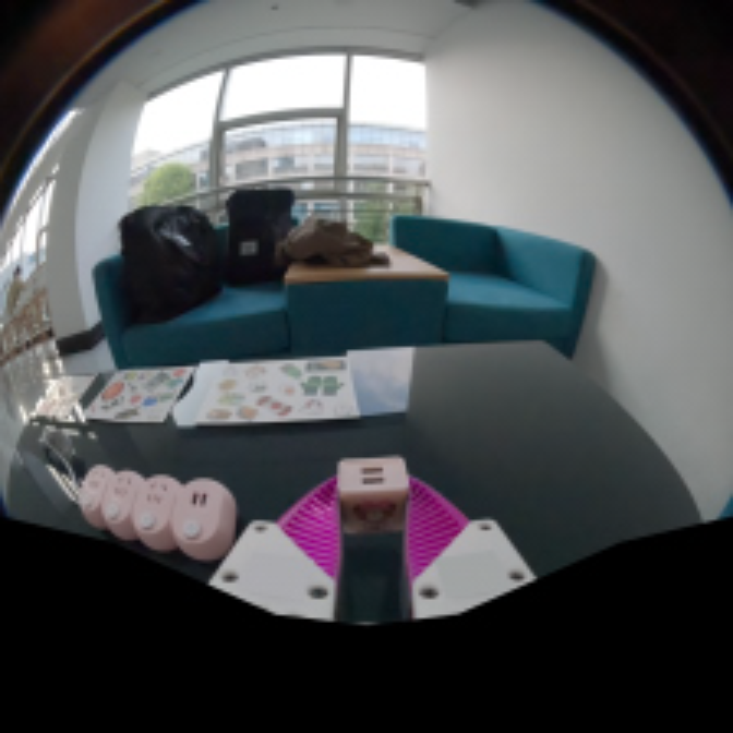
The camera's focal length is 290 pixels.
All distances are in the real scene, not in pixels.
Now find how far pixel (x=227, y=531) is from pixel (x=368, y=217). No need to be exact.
Roughly 282 cm.
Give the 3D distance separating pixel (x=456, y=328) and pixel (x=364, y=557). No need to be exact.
Roughly 77 cm.
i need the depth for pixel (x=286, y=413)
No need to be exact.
Roughly 34 cm.
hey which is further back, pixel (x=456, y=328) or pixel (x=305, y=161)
Pixel (x=305, y=161).
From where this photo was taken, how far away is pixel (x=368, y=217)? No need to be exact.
Roughly 252 cm.
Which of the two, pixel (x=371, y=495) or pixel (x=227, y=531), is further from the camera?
Pixel (x=227, y=531).
